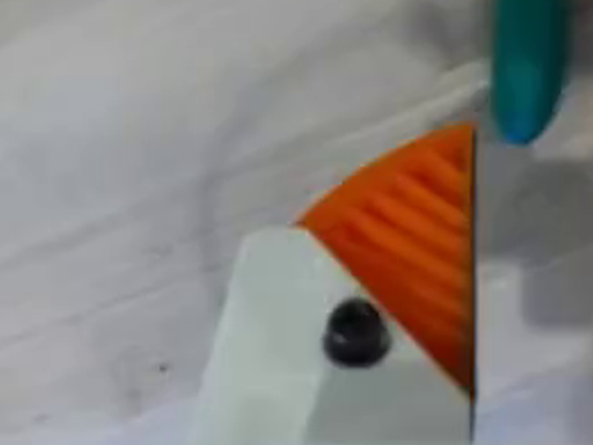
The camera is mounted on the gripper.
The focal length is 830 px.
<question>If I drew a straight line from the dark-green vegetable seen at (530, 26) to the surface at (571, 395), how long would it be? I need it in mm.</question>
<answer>158 mm</answer>
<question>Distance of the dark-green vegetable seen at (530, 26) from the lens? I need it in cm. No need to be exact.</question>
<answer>30 cm</answer>
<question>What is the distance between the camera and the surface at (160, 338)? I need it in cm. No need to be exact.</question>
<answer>40 cm</answer>
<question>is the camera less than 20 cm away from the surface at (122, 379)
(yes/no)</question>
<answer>no</answer>
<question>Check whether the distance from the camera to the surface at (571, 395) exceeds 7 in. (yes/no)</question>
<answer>yes</answer>
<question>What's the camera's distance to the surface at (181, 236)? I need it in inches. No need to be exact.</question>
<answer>15 in</answer>
